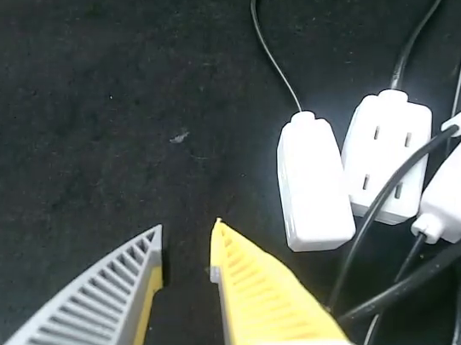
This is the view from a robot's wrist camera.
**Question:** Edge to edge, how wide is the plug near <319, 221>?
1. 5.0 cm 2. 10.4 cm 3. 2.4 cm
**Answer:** 3

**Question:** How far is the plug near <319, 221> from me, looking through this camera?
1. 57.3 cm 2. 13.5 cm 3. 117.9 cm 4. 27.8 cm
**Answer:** 2

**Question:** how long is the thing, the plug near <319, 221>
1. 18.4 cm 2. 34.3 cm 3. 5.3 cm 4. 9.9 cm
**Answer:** 3

